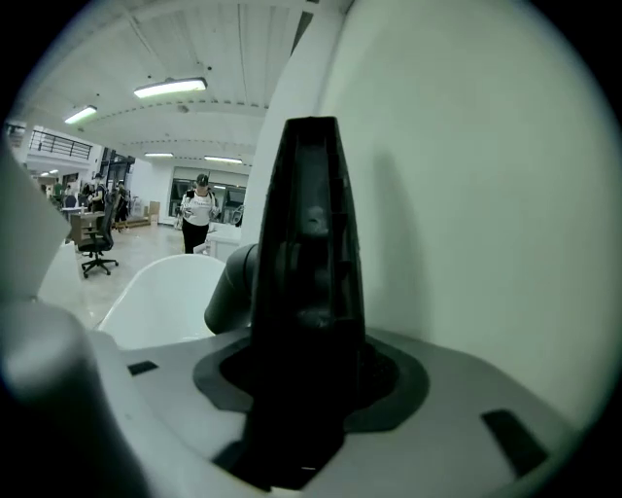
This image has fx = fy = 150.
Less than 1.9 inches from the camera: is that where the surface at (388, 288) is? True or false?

false

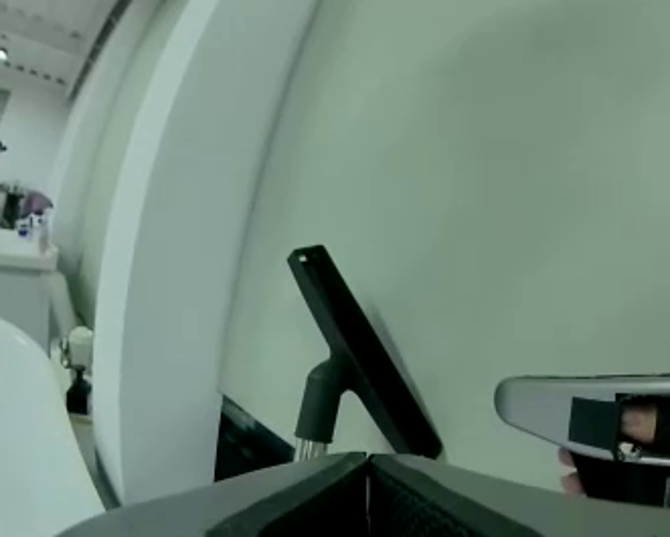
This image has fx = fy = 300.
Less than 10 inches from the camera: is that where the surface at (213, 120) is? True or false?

false

